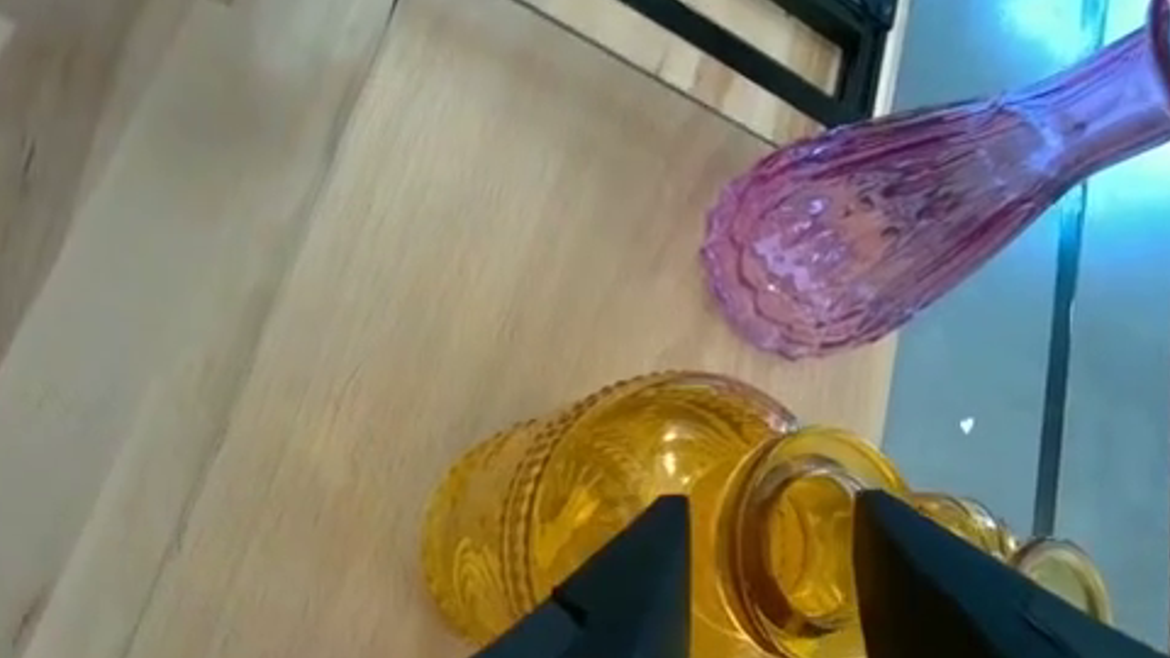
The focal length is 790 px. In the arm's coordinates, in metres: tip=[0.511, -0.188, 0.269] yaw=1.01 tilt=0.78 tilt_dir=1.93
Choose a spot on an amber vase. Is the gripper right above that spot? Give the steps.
Amber vase: at (688, 435)
Where the gripper would land: (752, 528)
Error right in the picture ≈ 0.006 m, ignoring height (the point only appears left of the landing spot because of the viewpoint)
Error up in the picture ≈ 0.019 m
Picture right, in the arm's axes = (cos(yaw), sin(yaw)) = (cos(1.01), sin(1.01)) = (0.532, 0.847)
Picture up, in the arm's axes = (-sin(yaw), cos(yaw)) = (-0.847, 0.532)
Move = error right × picture right + error up × picture up = 0.006 × (0.532, 0.847) + 0.019 × (-0.847, 0.532) = (-0.013, 0.015) m
Goal = tip + move = (0.511, -0.188) + (-0.013, 0.015) = (0.498, -0.173) m
Length of the move = √((-0.013)² + 0.015²) = 0.01985 m
Lined up (within 0.02 m)? 0.01985 < 0.02, so yes
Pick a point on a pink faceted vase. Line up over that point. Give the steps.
Pink faceted vase: at (876, 208)
Where the gripper would land: (752, 528)
Error right in the picture ≈ 0.075 m
Error up in the picture ≈ 0.091 m
Picture right, in the arm's axes = (cos(yaw), sin(yaw)) = (cos(1.01), sin(1.01)) = (0.532, 0.847)
Picture up, in the arm's axes = (-sin(yaw), cos(yaw)) = (-0.847, 0.532)
Move = error right × picture right + error up × picture up = 0.075 × (0.532, 0.847) + 0.091 × (-0.847, 0.532) = (-0.037, 0.112) m
Goal = tip + move = (0.511, -0.188) + (-0.037, 0.112) = (0.474, -0.076) m
Length of the move = √((-0.037)² + 0.112²) = 0.118 m
Already lined up (within 0.02 m)? 0.118 ≥ 0.02, so no
